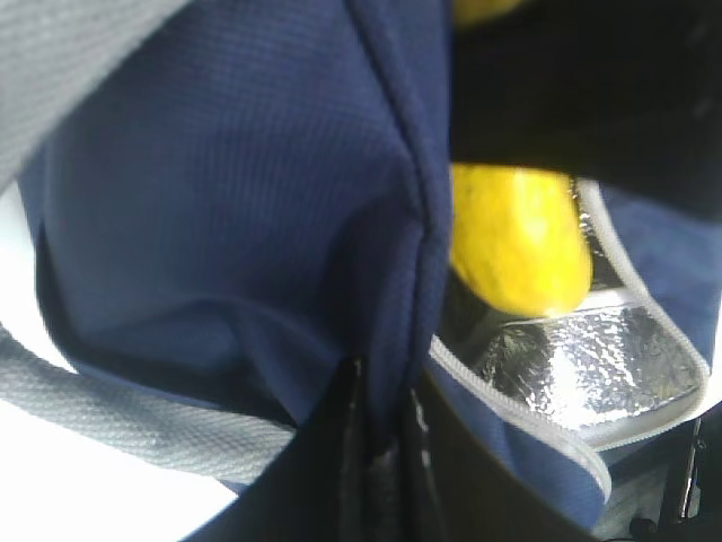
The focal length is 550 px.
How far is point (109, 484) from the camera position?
0.860 feet

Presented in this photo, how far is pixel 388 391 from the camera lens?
100 millimetres

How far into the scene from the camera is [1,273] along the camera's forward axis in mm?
231

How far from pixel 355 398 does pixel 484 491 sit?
3.3 centimetres

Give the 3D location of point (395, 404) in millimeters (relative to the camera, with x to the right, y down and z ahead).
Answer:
(6, 27, 98)

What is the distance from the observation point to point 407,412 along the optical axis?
0.094 meters

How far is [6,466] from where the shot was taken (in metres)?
0.242

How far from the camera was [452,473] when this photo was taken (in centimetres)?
7.4

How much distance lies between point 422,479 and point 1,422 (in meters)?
0.234

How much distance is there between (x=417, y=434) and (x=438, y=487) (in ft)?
0.048

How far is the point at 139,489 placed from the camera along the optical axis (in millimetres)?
268

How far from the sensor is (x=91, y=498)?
260 millimetres

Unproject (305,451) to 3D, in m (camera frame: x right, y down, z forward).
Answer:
(-0.008, 0.029, 0.082)

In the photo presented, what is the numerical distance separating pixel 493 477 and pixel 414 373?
0.029 metres

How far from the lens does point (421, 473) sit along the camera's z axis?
0.252ft

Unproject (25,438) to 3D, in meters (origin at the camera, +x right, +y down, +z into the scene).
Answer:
(-0.146, 0.081, 0.244)

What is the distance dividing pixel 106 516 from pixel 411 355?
0.233 meters
